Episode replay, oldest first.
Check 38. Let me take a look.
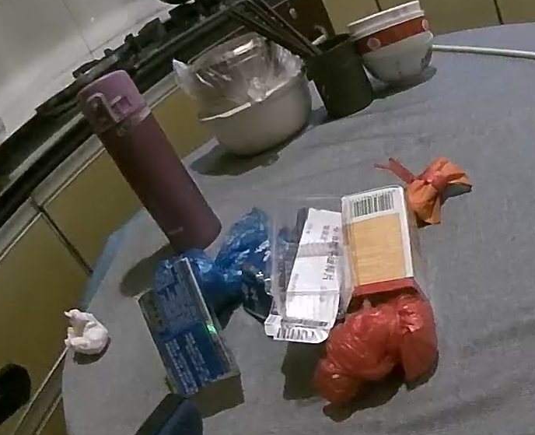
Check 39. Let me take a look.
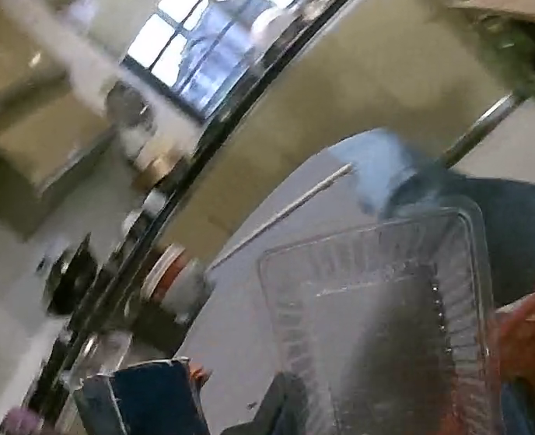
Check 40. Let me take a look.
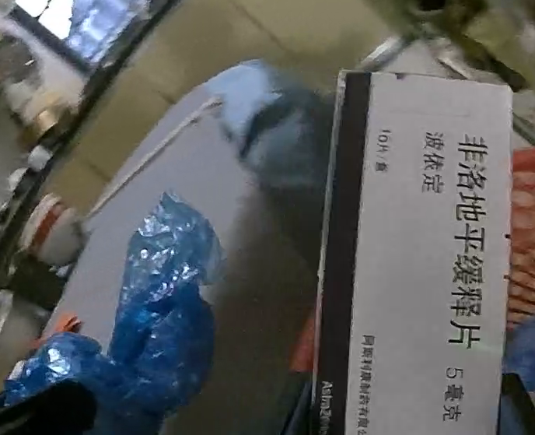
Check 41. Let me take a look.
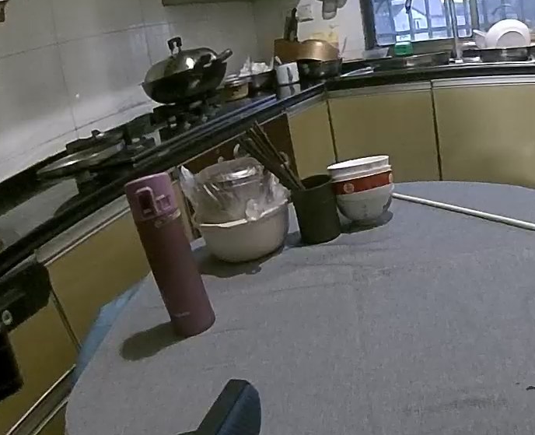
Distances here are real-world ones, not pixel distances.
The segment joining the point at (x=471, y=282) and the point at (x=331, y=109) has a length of 142.9 cm.
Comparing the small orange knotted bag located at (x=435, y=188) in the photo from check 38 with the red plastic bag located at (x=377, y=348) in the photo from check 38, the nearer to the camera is the red plastic bag.
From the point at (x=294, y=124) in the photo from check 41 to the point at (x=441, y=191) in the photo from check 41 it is 83.4 cm.
